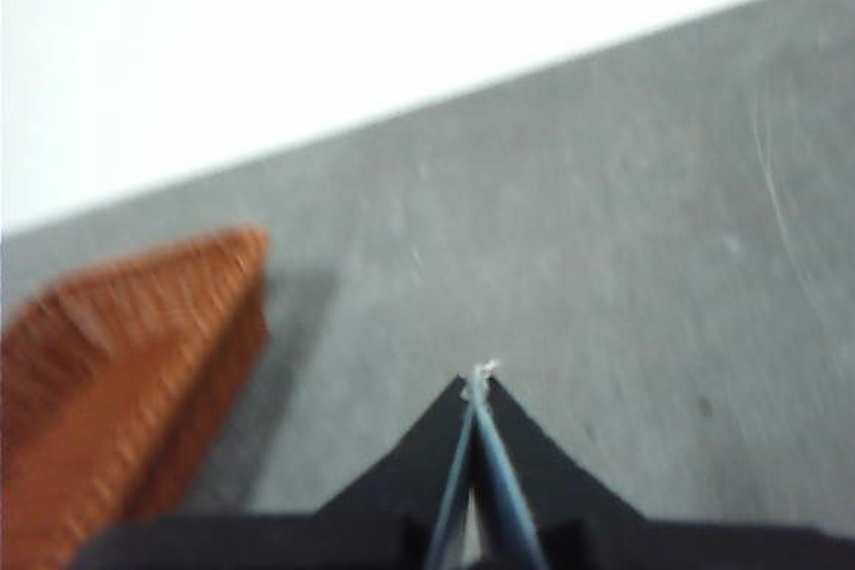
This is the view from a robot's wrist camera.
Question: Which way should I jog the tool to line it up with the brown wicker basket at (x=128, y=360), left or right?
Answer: left

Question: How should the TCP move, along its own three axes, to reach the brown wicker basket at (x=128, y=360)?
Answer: 25.6 cm to the left, 17.0 cm down and 31.1 cm forward

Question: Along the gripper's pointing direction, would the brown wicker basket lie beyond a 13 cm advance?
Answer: yes

